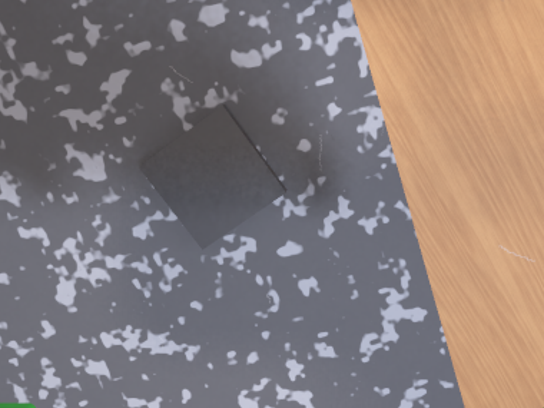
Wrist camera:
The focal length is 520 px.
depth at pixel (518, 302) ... 25.1 centimeters.
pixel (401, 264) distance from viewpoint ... 25.0 centimeters.
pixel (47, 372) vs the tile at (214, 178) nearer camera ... The tile at (214, 178).
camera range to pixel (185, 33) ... 23.0 centimeters.
